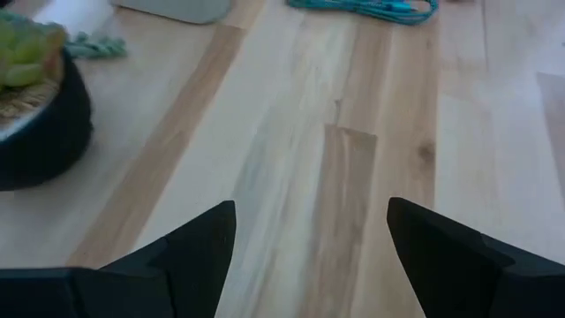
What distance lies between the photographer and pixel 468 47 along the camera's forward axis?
0.874 ft

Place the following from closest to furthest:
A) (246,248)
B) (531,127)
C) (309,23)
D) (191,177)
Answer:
(246,248) → (191,177) → (531,127) → (309,23)

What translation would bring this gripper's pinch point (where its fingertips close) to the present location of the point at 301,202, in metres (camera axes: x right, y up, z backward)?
(0.000, -0.008, -0.077)

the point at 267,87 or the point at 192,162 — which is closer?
the point at 192,162

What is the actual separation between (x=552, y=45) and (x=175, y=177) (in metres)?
0.36

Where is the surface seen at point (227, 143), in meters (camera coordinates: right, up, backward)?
(-0.042, 0.013, -0.205)

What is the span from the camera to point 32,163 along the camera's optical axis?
15.4 centimetres

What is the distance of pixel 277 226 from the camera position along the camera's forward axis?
0.18 metres

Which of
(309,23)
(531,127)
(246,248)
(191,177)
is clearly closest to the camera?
(246,248)

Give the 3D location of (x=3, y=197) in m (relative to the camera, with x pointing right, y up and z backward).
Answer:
(-0.177, -0.022, -0.178)

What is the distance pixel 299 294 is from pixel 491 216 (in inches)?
5.35

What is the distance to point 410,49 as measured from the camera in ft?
0.86

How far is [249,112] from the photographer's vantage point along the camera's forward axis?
219mm

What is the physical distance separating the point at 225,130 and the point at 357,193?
0.10 m

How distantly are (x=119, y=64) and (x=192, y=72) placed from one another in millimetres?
63

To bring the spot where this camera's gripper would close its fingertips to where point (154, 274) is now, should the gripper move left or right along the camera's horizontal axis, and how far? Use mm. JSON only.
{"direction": "left", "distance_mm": 35}

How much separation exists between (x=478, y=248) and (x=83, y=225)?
200 mm

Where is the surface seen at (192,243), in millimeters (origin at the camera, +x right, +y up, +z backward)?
(-23, -20, -69)

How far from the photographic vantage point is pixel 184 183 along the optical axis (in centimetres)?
18.9

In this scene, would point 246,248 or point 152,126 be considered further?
point 152,126

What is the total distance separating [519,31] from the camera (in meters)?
0.28

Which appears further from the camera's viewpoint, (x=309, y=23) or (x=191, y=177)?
(x=309, y=23)

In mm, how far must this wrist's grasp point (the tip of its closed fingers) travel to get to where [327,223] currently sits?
75

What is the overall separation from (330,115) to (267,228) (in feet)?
0.33

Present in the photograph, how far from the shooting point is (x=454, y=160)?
0.21 m

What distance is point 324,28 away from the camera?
0.890ft

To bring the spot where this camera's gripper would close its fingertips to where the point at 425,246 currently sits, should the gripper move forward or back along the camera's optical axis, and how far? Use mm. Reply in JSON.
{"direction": "back", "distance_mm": 27}
